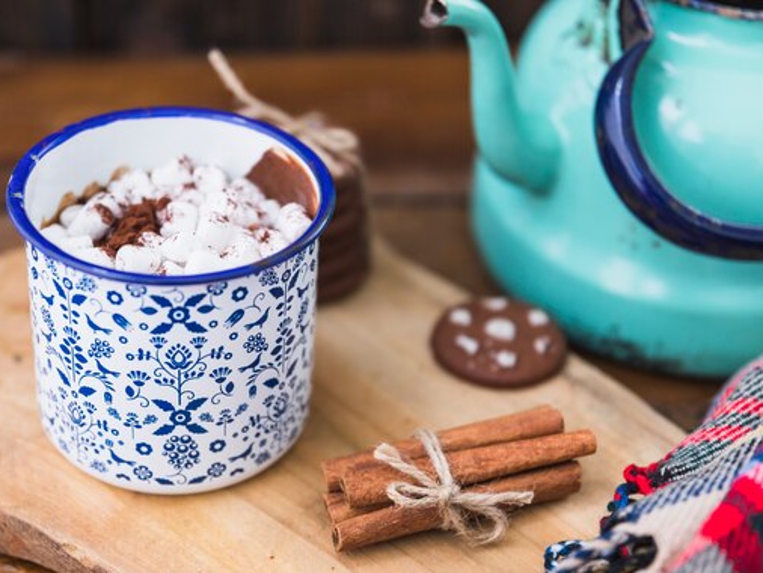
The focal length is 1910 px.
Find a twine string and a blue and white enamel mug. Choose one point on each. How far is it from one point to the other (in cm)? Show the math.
Twine string: at (450, 495), depth ≈ 50.7 cm
Blue and white enamel mug: at (166, 330), depth ≈ 48.7 cm
Gap across the image ≈ 8.6 cm
Depth gap = 50.7 − 48.7 = 2.0 cm
Straight-line distance = √(gap across the image² + depth gap²) = √(8.6² + 2.0²) = 8.8 cm
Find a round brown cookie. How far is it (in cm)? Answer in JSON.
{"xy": [499, 343], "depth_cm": 58.1}
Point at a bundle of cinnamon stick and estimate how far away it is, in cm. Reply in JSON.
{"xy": [471, 469], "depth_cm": 51.9}
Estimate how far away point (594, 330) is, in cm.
58.8
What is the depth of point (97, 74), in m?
0.754
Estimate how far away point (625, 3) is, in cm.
54.9
